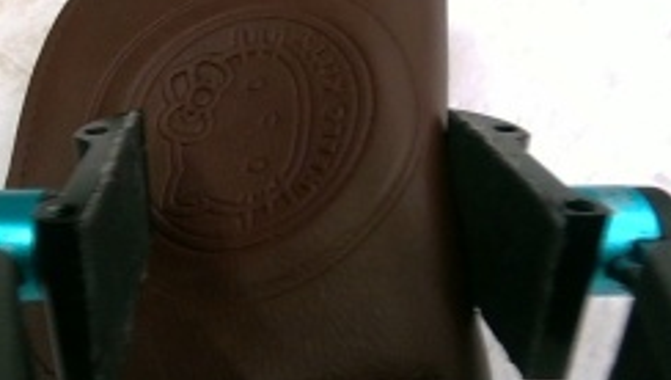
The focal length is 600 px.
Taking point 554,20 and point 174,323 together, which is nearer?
point 174,323

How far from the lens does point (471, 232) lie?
0.095 metres

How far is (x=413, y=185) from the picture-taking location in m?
0.094

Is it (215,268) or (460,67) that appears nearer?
(215,268)

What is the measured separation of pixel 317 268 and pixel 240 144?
0.025 m

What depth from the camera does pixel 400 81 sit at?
102 millimetres

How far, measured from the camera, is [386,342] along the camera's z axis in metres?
0.085

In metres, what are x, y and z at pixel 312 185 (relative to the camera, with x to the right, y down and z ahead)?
(-0.004, -0.001, 0.094)

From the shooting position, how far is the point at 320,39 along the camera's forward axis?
10.7cm

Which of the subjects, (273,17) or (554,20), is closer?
(273,17)

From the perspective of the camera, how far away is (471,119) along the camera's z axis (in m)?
0.102

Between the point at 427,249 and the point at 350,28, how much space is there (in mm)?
42

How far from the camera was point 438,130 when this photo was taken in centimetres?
10.1

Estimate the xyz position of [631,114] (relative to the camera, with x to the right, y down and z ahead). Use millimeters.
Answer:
(66, -17, 147)

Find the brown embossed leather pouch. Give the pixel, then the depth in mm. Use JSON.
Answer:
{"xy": [270, 174], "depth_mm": 96}

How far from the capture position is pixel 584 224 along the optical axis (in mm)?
75

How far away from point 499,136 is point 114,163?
0.191ft
